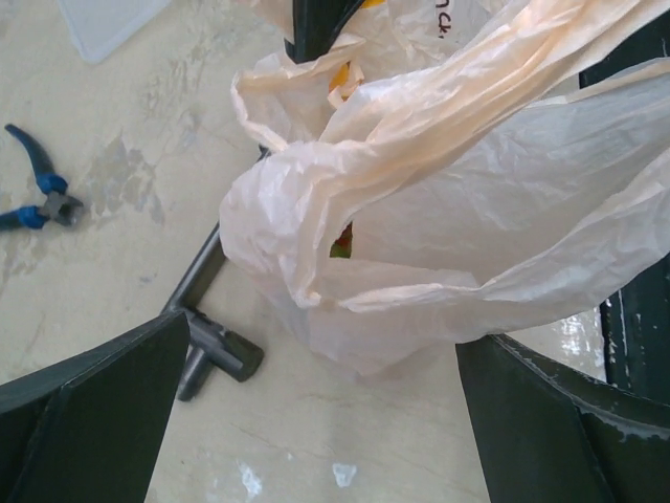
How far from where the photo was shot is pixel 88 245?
1.386ft

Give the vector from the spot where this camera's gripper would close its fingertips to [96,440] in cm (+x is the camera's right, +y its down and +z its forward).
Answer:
(-4.5, 1.4, -5.4)

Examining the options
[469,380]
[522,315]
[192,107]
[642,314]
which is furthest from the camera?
[192,107]

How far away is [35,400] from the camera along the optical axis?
79 millimetres

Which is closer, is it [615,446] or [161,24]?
[615,446]

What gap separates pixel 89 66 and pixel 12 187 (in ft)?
0.503

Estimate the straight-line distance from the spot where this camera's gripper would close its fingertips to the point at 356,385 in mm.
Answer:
203

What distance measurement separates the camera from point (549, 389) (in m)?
0.087

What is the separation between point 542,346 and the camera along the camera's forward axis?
0.319 m

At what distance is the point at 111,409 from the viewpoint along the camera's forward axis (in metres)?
0.100

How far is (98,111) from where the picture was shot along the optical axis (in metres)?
0.473

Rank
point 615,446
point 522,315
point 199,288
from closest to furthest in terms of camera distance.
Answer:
point 615,446
point 522,315
point 199,288

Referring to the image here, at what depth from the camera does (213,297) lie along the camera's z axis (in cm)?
38.0

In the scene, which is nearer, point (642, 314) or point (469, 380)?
point (469, 380)

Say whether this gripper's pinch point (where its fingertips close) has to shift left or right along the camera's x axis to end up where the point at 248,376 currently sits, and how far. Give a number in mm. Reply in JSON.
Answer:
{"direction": "left", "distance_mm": 61}

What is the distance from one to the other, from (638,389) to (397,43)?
10.69 inches

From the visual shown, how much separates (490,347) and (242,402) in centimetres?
27.4

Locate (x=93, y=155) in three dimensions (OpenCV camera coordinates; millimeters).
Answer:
(-243, -96, 455)

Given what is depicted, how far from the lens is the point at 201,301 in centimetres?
38.1

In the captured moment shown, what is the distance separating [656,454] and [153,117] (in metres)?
0.485

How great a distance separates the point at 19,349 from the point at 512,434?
17.52 inches

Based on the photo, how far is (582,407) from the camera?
3.09 inches

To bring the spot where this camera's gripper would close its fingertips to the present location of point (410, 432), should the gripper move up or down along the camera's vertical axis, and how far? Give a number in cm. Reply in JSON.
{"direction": "down", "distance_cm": 10.4}

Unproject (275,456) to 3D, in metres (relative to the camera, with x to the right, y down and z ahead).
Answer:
(-0.044, 0.152, 0.331)

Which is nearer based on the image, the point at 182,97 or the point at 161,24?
the point at 182,97

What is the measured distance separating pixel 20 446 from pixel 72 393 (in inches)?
0.58

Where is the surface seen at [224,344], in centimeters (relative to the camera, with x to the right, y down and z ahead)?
(-8.3, 7.0, 33.8)
